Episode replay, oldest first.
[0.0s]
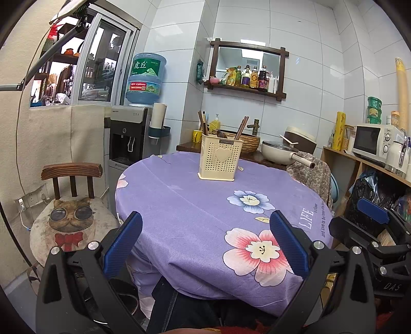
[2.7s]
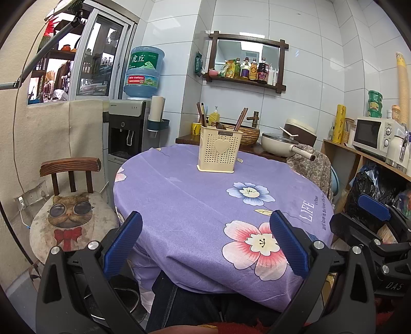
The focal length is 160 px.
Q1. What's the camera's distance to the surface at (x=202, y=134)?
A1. 52.7 centimeters.

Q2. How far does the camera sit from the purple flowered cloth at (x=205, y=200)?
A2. 37.5 centimeters.

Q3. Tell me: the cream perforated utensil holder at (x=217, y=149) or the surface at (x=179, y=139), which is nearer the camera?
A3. The cream perforated utensil holder at (x=217, y=149).

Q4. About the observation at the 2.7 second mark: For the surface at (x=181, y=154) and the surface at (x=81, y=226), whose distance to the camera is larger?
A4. The surface at (x=181, y=154).

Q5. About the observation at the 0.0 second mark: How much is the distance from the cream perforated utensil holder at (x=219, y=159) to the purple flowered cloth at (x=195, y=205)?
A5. 22.0 centimeters.

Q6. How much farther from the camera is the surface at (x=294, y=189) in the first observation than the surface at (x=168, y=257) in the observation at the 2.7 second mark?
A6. 33.5 centimeters.

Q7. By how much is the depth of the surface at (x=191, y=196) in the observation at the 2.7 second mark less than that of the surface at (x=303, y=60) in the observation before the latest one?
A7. 71.1 centimeters.

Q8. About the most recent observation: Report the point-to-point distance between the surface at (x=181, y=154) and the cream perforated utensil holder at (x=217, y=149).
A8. 21.8 centimeters.

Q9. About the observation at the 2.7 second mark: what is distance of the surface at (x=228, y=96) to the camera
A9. 138.9 centimeters.

